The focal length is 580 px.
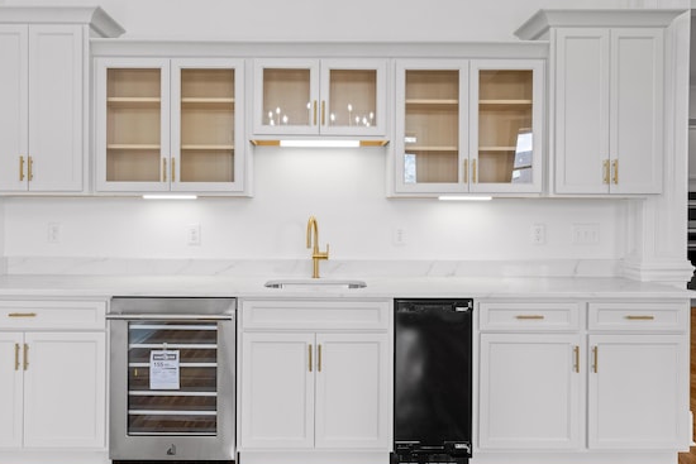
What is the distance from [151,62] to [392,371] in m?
2.09

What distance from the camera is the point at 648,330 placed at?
117 inches

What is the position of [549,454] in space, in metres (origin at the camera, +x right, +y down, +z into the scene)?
(1.02, 1.13, 3.01)

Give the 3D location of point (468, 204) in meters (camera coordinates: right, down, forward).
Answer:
(0.74, -0.17, 3.58)

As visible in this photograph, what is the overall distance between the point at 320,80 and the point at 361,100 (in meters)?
0.25

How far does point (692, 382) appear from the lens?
464cm

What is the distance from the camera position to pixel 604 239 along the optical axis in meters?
3.61

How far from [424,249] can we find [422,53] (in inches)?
45.7

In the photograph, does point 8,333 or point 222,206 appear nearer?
point 8,333

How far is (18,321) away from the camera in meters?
2.83

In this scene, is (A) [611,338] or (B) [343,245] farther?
(B) [343,245]

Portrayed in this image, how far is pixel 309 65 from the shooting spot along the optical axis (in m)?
3.15

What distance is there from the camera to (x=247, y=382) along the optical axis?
9.43ft

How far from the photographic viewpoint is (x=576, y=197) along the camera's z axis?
3304 mm

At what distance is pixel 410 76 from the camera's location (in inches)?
126

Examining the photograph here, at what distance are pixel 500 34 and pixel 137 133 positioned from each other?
2232mm

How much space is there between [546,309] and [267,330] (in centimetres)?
139

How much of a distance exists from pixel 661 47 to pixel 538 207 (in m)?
1.08

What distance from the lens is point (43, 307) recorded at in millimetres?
2832

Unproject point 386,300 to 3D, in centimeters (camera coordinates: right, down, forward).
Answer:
(19, 34, 288)
